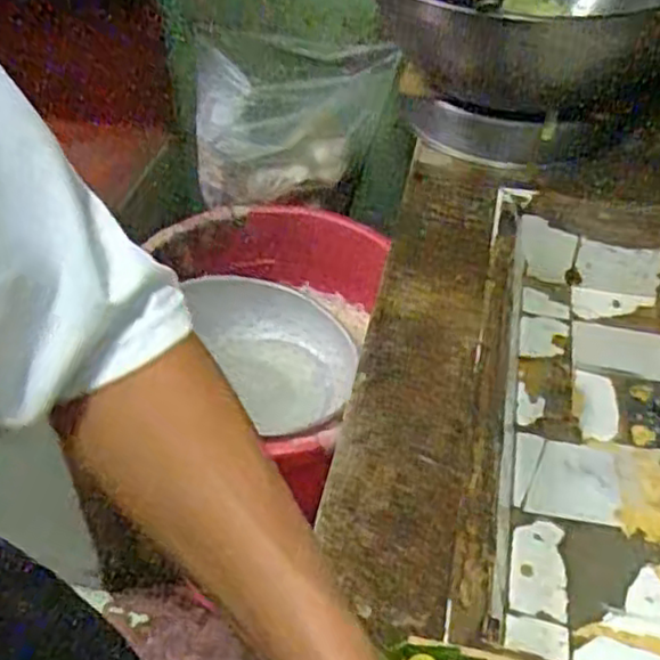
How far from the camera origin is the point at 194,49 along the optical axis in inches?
47.96

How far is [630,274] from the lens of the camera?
0.963 meters

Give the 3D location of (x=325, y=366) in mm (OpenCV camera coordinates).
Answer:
(-7, 58, 1244)

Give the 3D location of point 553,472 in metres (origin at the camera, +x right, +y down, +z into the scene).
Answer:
(0.227, 0.145, 0.791)

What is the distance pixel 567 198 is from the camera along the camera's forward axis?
0.964m

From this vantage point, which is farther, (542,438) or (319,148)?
(319,148)

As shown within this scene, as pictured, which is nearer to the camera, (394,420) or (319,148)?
(394,420)

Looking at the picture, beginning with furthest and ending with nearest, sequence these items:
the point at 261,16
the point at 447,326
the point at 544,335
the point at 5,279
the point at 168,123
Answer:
1. the point at 168,123
2. the point at 261,16
3. the point at 544,335
4. the point at 447,326
5. the point at 5,279

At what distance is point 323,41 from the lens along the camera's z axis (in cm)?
112.7

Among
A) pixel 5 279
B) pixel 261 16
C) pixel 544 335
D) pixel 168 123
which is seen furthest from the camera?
pixel 168 123

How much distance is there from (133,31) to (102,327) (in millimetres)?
1032

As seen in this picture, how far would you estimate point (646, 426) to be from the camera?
0.832m

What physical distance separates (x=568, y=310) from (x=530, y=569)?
365 mm

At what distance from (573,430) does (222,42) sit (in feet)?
2.577

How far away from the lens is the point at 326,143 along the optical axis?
1232 mm

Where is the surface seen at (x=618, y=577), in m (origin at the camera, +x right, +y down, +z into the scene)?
(0.260, 0.223, 0.701)

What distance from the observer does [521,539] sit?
2.400 feet

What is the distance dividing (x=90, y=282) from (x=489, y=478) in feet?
1.436

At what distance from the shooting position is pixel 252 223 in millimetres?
1332

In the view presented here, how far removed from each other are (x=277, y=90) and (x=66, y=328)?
96.4 cm

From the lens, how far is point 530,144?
1.005 m

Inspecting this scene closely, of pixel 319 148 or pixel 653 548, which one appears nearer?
pixel 653 548

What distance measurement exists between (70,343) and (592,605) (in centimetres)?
54.5
